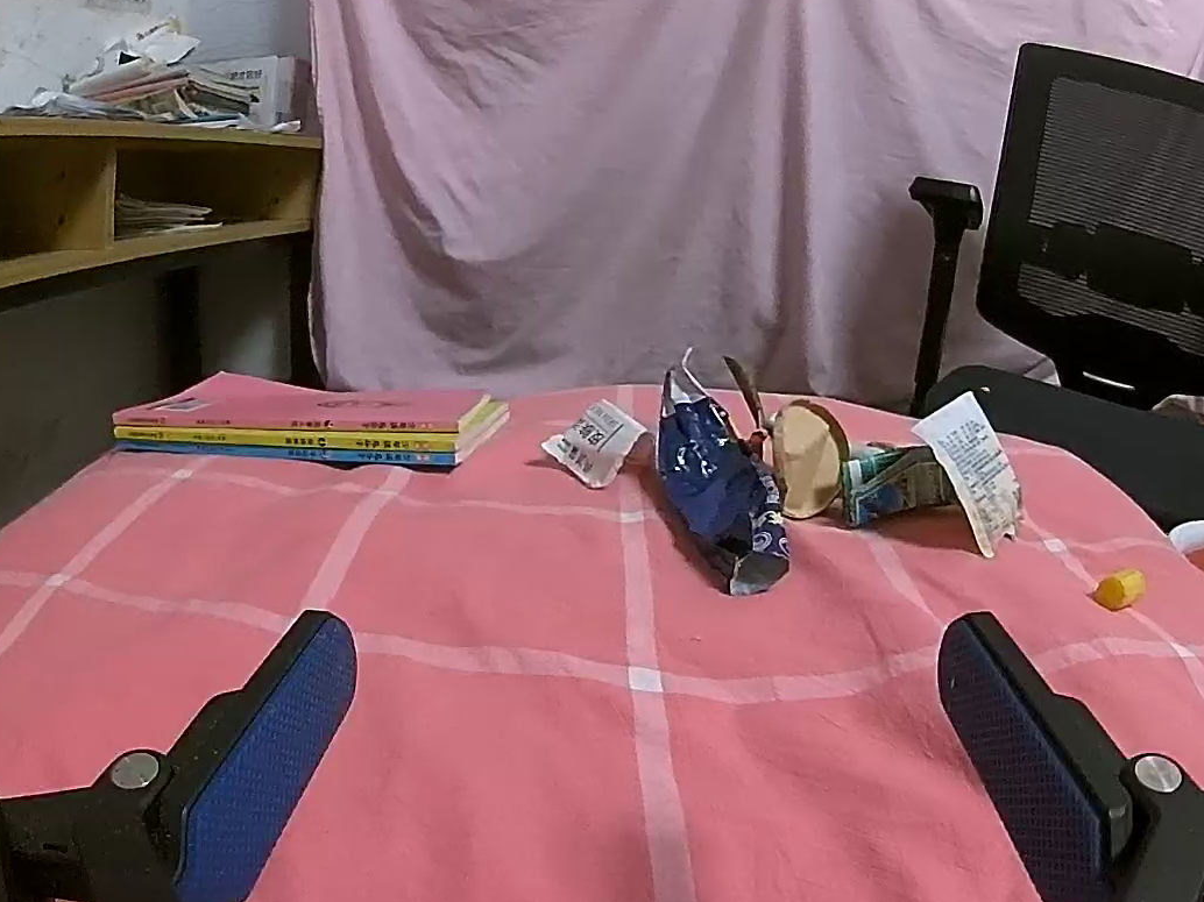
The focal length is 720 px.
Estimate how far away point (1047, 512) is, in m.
0.338
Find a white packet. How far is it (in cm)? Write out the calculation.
Location: (600, 442)
Endpoints: (570, 470), (621, 408)
Size in pixels = √((621 - 570)² + (470 - 408)²) = 80 px
Real size ≈ 3.8 cm
Distance = focal length · real size / size in pixels = 720 · 3.8 / 80 = 34.2 cm
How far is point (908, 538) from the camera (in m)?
0.294
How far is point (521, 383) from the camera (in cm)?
118.1
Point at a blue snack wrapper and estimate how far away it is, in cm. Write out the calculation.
Location: (716, 484)
Endpoints: (673, 508), (757, 458)
Size in pixels = √((757 - 673)² + (508 - 458)²) = 98 px
Real size ≈ 4.2 cm
Distance = focal length · real size / size in pixels = 720 · 4.2 / 98 = 30.9 cm
